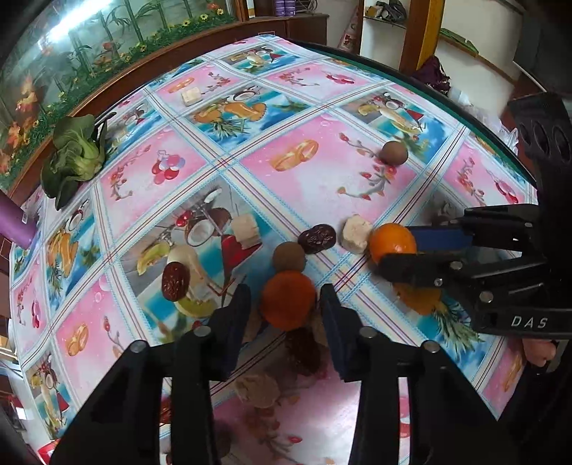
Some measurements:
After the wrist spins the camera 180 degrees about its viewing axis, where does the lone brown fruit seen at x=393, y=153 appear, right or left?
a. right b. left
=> b.
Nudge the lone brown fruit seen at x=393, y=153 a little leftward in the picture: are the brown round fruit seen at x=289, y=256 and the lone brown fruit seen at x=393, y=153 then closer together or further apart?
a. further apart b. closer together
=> b.
